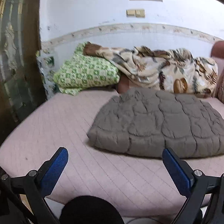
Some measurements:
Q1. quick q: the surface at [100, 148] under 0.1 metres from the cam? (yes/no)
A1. No

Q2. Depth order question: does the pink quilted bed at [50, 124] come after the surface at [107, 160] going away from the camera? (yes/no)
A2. Yes

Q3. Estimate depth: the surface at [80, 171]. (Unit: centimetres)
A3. Around 29.5 centimetres

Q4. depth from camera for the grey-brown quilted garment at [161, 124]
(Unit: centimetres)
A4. Around 31.5 centimetres

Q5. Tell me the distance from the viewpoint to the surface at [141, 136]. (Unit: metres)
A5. Around 0.303 metres

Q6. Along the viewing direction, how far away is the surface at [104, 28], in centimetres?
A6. Around 89.6 centimetres

